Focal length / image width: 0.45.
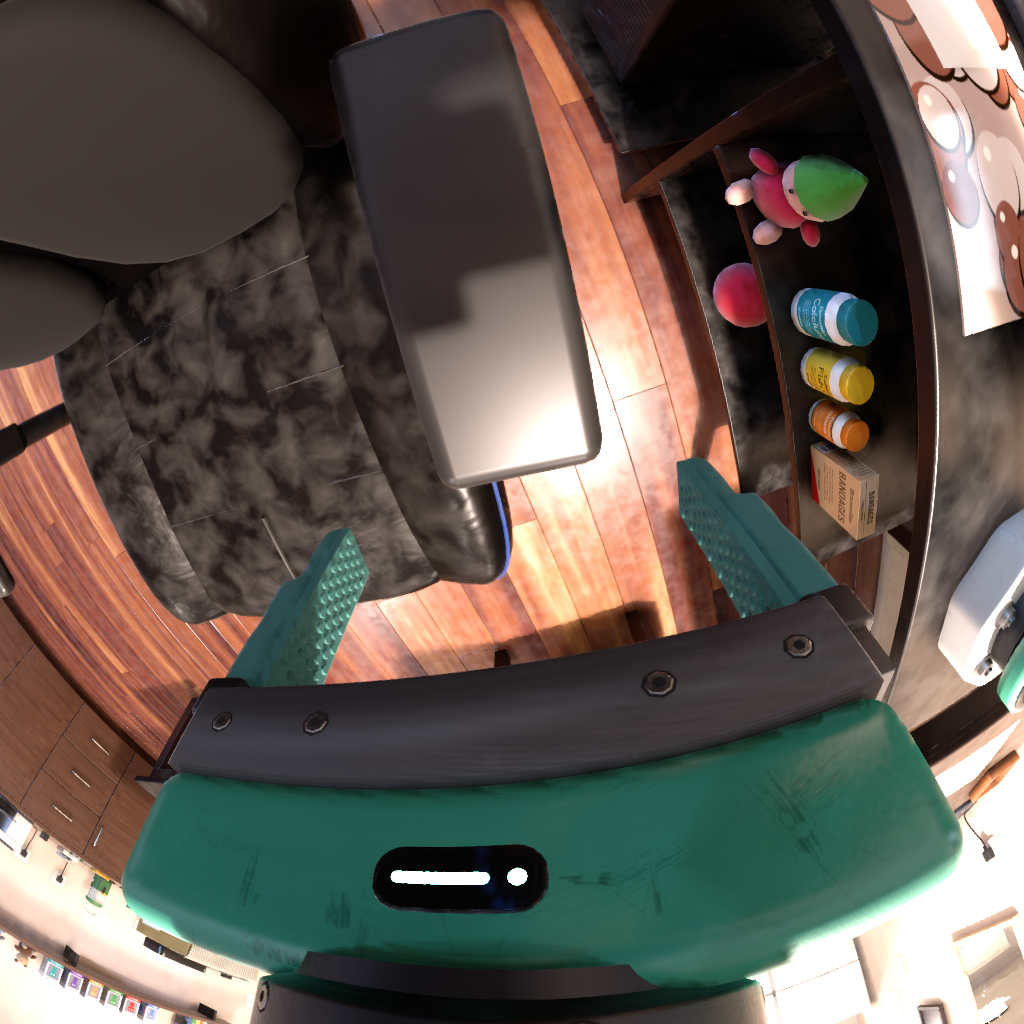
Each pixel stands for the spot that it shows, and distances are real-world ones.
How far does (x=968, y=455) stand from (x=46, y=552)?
2.347 m

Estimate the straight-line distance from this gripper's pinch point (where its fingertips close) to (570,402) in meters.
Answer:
0.089

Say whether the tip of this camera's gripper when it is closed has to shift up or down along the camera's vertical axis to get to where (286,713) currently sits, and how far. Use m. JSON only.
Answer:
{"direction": "down", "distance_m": 0.030}

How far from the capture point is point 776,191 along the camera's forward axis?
31.6 centimetres

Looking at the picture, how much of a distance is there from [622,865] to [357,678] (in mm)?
1487

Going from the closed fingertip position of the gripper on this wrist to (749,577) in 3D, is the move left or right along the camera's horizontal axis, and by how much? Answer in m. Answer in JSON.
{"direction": "right", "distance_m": 0.053}

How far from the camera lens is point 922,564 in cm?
24.4

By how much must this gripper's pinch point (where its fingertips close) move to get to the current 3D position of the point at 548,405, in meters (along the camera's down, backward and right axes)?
(-0.054, -0.065, 0.017)

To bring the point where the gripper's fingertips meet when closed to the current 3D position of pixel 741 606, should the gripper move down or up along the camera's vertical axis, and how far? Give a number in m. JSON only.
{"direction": "down", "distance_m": 0.020}

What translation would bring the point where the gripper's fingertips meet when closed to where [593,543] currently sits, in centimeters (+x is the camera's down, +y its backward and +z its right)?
(7.3, -94.9, 19.5)

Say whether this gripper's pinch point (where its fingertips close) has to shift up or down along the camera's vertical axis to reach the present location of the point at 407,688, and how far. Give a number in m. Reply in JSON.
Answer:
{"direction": "down", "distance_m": 0.024}

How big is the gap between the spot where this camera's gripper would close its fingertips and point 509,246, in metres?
0.124

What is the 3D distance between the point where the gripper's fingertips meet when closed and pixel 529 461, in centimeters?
8.4

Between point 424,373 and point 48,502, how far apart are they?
1810mm

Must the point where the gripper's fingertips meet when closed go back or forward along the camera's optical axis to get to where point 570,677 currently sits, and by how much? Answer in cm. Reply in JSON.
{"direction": "back", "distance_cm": 9.2}

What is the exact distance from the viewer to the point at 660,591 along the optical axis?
1.172m

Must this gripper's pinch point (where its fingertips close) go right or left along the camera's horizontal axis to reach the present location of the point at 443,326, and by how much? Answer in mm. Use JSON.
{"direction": "left", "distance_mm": 32}

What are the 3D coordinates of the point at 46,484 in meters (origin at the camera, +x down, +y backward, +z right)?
(-0.095, -1.025, -1.608)

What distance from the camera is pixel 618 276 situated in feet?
2.673

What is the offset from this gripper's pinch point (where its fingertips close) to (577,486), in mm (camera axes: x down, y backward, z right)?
(-60, -879, 146)
